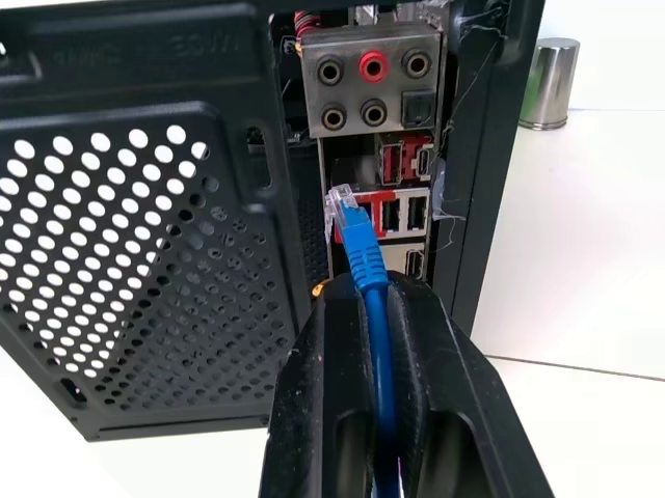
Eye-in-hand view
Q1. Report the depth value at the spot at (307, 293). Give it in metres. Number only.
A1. 0.157

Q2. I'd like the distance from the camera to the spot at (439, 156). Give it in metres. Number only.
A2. 0.127

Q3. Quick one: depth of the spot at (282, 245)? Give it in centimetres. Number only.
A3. 14.2

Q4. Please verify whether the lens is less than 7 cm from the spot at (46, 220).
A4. nope

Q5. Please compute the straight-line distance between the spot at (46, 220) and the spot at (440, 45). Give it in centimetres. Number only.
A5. 12.9

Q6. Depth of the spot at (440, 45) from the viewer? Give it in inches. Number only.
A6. 4.2

